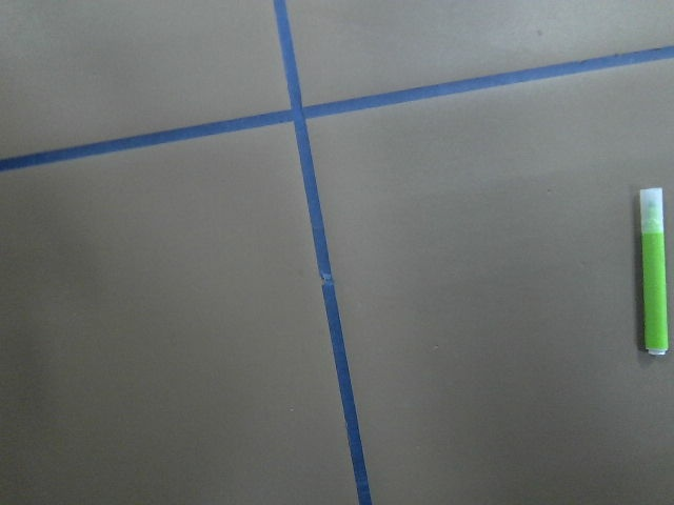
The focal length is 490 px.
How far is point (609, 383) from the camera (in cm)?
40.7
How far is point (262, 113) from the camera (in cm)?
41.4
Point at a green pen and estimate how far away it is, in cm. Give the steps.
Pixel: (654, 271)
Opposite edges: (651, 189), (657, 355)
Size in pixels = sqrt((657 - 651)^2 + (355 - 189)^2) = 166 px
Real size: about 13.9 cm
Distance = focal length * real size / size in pixels = 490 * 13.9 / 166 = 41.0 cm
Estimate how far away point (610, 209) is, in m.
0.412
